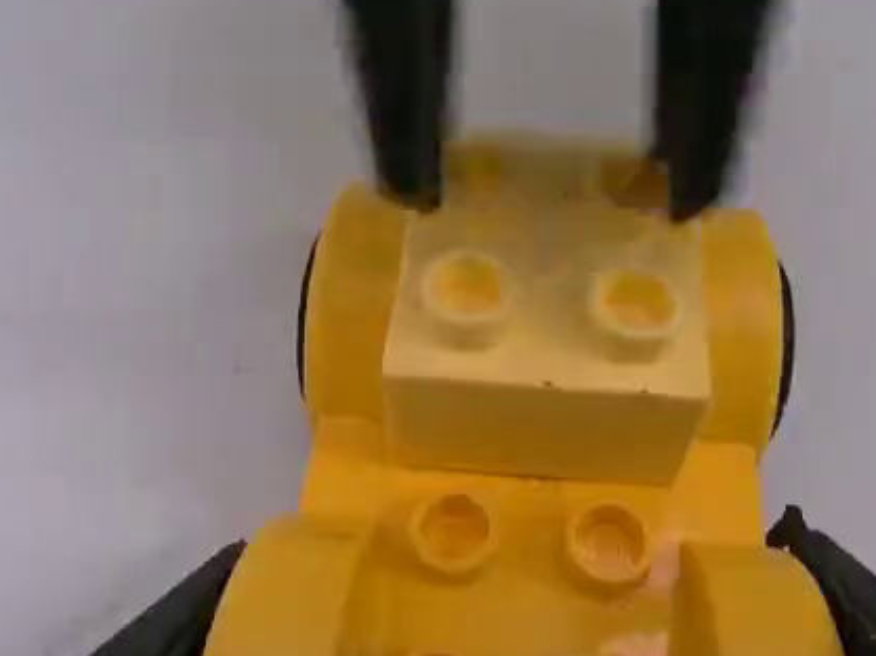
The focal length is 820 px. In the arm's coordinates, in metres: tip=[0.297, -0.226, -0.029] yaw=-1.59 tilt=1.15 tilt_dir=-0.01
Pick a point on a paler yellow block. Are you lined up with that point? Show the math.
Paler yellow block: pixel (549, 429)
Going straight down, the gripper lands at: (522, 581)
Offset right in the picture ≈ 0.004 m
Offset up in the picture ≈ 0.009 m
Picture right, in the arm's axes = (cos(yaw), sin(yaw)) = (cos(-1.59), sin(-1.59)) = (-0.019, -1.000)
Picture up, in the arm's axes = (-sin(yaw), cos(yaw)) = (1.000, -0.019)
Move = offset right · picture right + offset up · picture up = 0.004 · (-0.019, -1.000) + 0.009 · (1.000, -0.019) = (0.009, -0.004) m
Goal = tip + move = (0.297, -0.226) + (0.009, -0.004) = (0.306, -0.230) m
Distance to move = √(0.009² + (-0.004)²) = 0.010 m
Lined up (within 0.02 m)? 0.010 < 0.02, so yes
